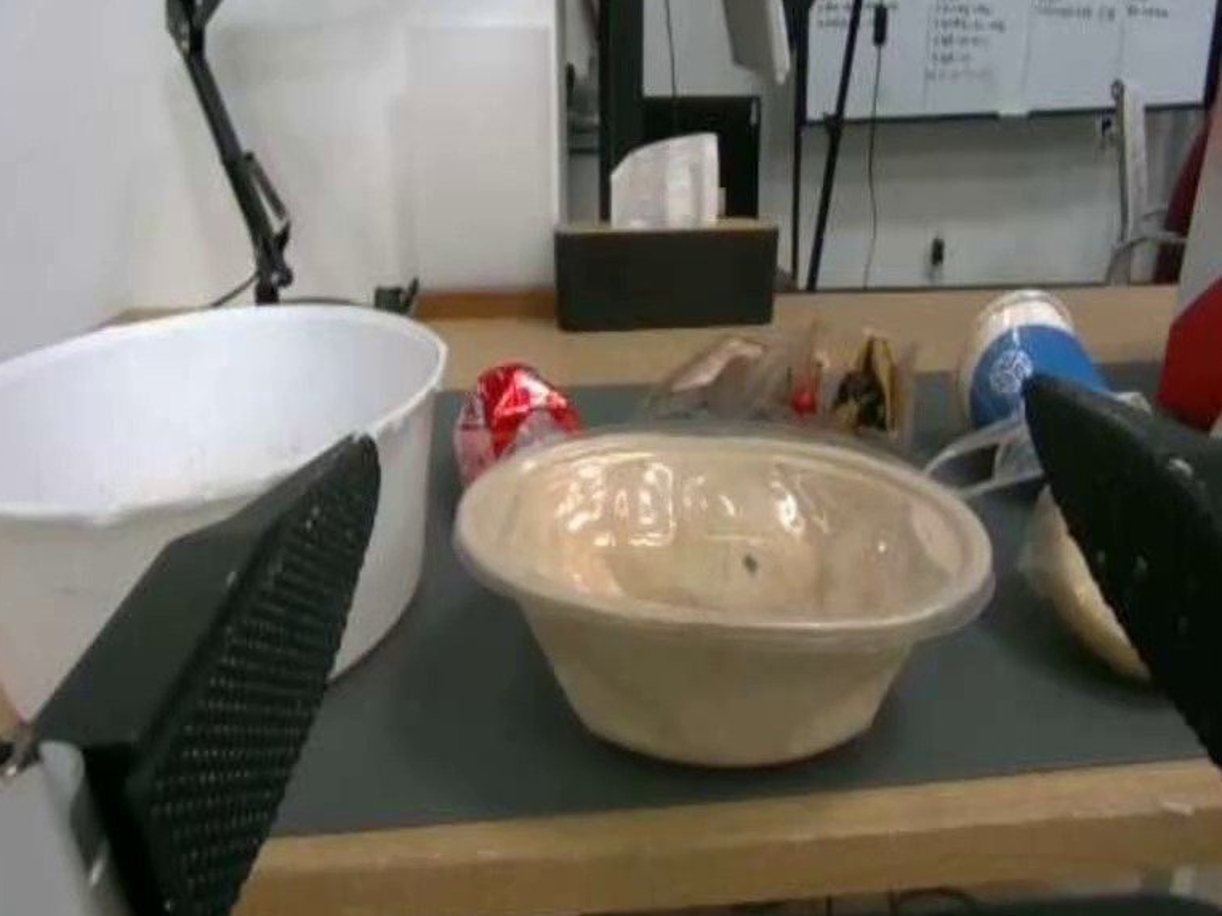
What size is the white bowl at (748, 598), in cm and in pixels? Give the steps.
Real size ≈ 16.4 cm
Edges: (514, 598), (987, 598)
Apparent size = 987 − 514 = 473 px
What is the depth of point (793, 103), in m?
2.748
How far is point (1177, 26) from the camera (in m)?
2.751
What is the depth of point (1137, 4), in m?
2.708
